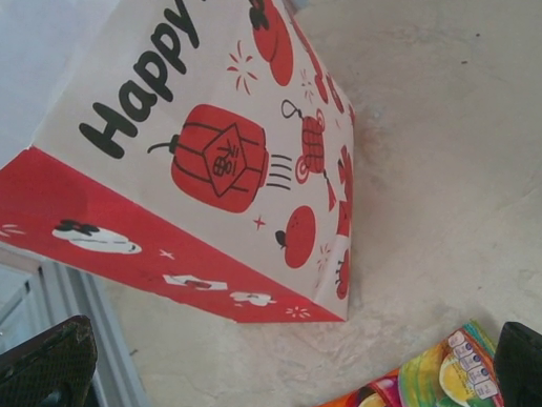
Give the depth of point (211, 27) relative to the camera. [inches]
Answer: 7.4
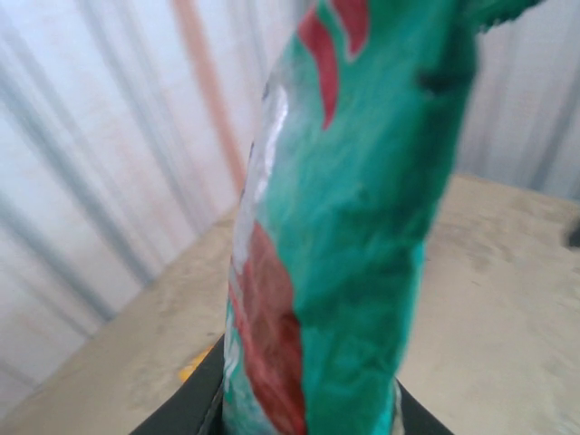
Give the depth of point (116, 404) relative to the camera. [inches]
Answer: 19.0
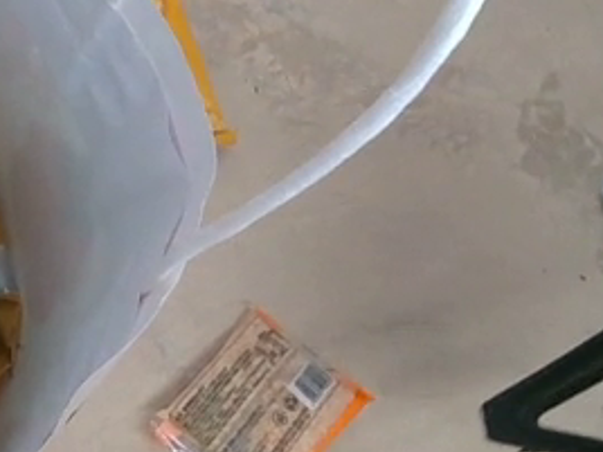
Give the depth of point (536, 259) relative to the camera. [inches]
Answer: 23.9
